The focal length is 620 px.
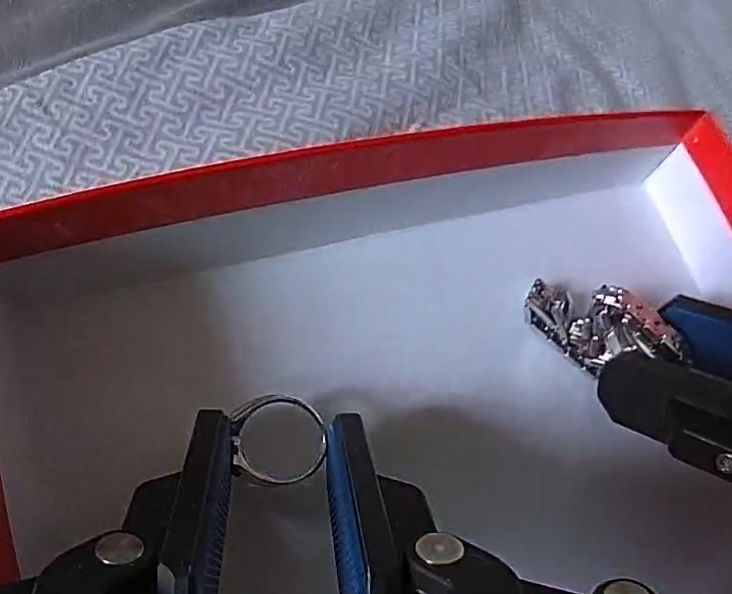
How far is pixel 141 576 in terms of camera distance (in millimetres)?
74

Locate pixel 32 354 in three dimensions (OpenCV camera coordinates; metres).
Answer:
(-0.072, 0.013, 0.121)

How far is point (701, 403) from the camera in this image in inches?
4.60

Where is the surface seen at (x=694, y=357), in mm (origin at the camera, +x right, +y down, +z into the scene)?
(90, 17, 152)

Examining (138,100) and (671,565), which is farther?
(138,100)

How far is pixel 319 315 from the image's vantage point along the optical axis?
14.5 centimetres

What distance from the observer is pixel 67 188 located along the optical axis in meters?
0.15

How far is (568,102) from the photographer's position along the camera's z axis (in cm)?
20.6

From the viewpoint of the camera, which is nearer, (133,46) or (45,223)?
(45,223)

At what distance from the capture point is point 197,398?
0.13 m

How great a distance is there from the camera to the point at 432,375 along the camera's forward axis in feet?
0.48

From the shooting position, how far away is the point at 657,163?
186 millimetres

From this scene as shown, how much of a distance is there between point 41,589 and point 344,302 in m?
0.10

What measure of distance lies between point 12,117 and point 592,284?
17.5cm

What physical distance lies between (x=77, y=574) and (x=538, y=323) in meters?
0.12

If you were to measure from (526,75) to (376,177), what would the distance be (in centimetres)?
10.6

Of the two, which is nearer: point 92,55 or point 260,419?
point 260,419

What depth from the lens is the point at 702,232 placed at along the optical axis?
180 mm

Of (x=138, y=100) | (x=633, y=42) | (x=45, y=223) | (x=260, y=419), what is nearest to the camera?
(x=45, y=223)

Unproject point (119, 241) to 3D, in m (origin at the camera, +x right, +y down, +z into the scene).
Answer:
(-0.050, -0.011, 0.118)

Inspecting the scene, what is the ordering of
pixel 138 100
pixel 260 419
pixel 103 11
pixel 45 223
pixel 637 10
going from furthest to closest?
pixel 637 10
pixel 103 11
pixel 138 100
pixel 260 419
pixel 45 223

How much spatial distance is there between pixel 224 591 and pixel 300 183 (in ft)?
0.28

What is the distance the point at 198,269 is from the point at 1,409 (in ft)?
0.18
